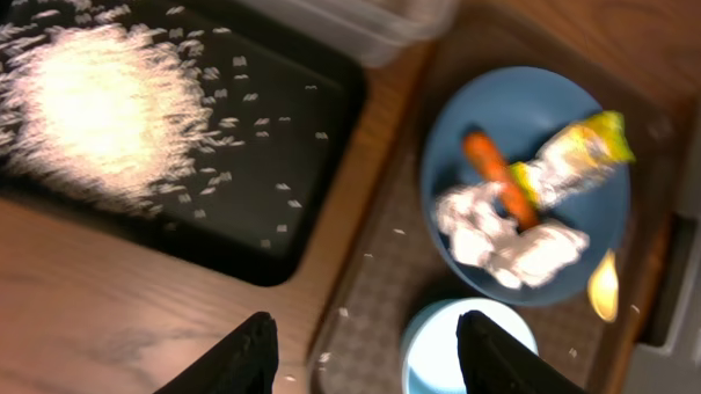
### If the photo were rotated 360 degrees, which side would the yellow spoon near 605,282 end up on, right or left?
right

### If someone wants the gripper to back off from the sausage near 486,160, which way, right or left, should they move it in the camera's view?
left

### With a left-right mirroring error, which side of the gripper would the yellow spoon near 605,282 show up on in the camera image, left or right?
left

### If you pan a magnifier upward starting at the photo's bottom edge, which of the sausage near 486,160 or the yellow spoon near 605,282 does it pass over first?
the yellow spoon

